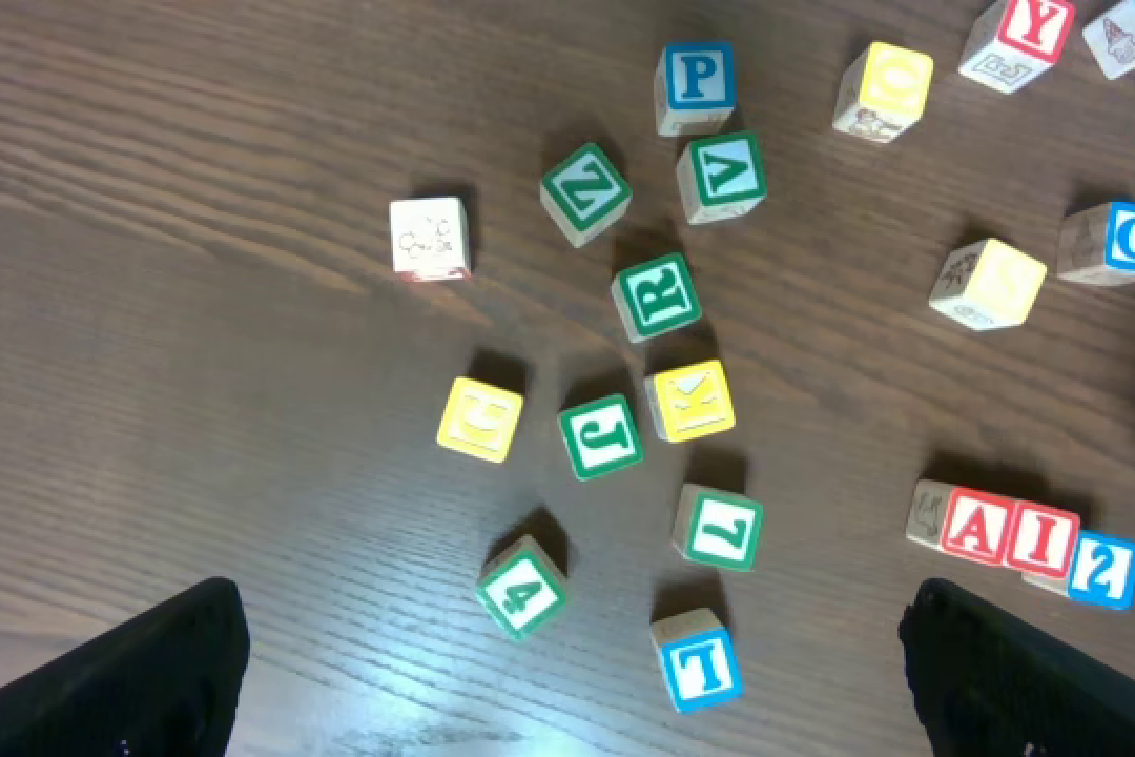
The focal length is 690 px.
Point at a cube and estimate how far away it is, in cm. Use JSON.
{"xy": [694, 644], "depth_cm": 28.9}
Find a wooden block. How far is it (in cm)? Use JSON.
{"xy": [717, 524], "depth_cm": 29.1}
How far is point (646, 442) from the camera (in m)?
0.321
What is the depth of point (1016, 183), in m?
0.331
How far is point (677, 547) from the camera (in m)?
0.303
